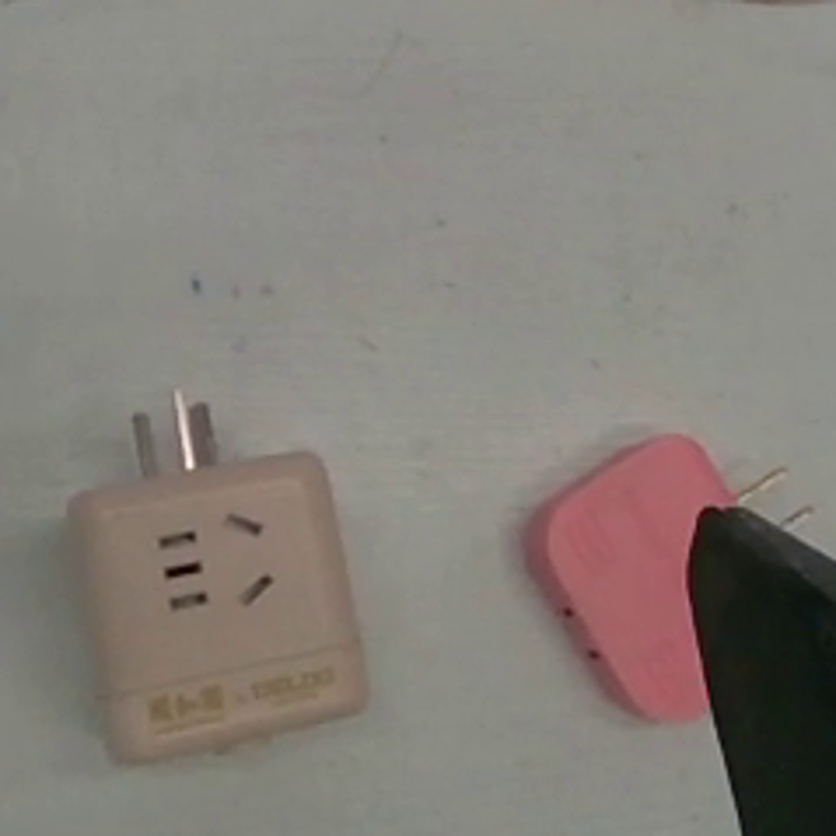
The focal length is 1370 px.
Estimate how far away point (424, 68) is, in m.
0.38
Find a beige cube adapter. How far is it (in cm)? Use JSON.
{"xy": [218, 592], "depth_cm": 28.2}
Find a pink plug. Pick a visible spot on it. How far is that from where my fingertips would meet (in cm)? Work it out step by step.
Where the fingertips would meet: pixel (293, 530), depth ≈ 14.8 cm
Pink plug: pixel (606, 540), depth ≈ 34.8 cm
Ahead = object depth − fingertip depth = 34.8 − 14.8 = 20.0 cm
Right of the fingertips ≈ 6.9 cm
Down from the fingertips ≈ 3.6 cm
Total distance = √(ahead² + right² + down²) = √(20.0² + 6.9² + 3.6²) = 21.5 cm
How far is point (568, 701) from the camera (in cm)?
35.2
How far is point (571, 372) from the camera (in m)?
0.37
